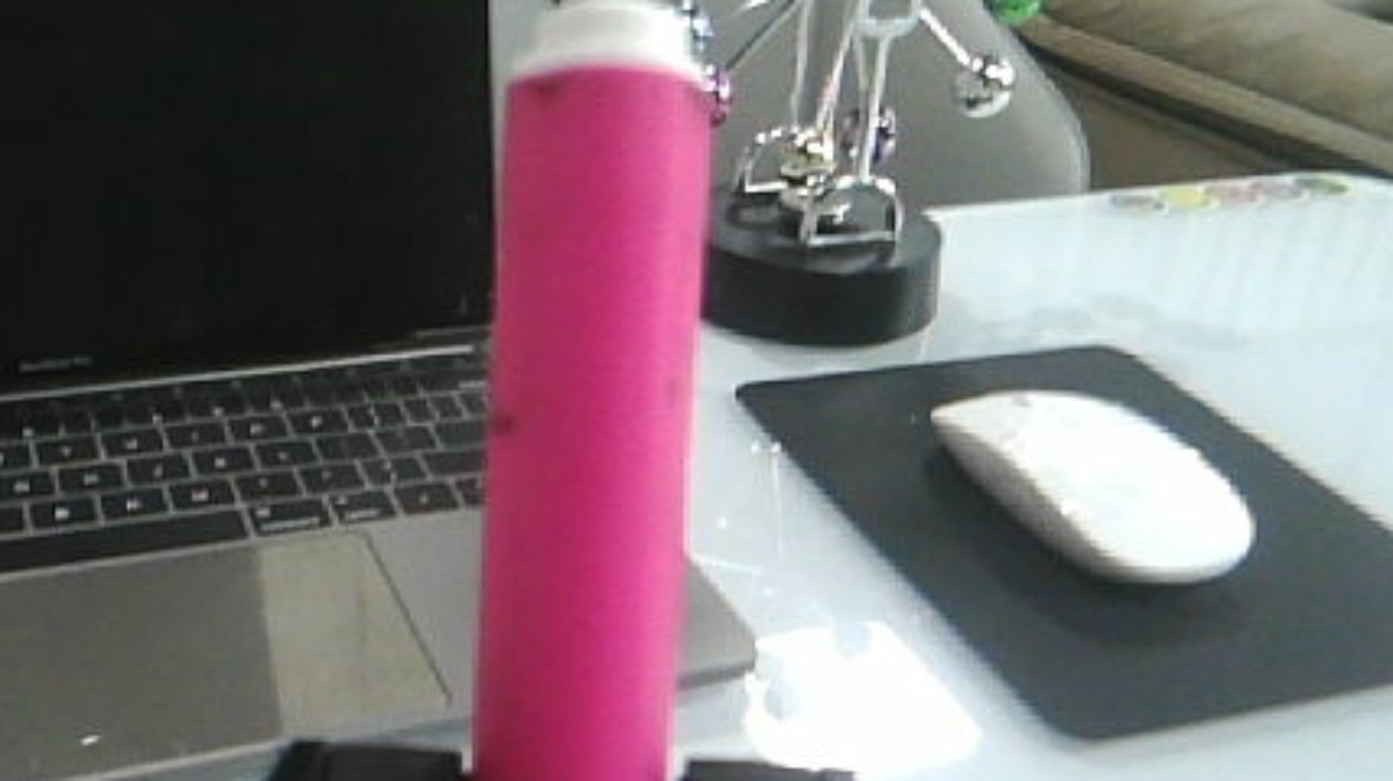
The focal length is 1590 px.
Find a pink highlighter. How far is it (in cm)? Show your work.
Pixel: (603, 213)
Opposite edges: (479, 677), (671, 688)
Size in the image = sqrt((671 - 479)^2 + (688 - 677)^2) = 192 px
Physical size ≈ 1.3 cm
Distance from the camera = focal length * physical size / size in the image = 1590 * 1.3 / 192 = 10.8 cm
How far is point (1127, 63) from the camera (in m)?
1.448
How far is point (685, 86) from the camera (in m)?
0.104
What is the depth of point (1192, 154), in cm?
139.2
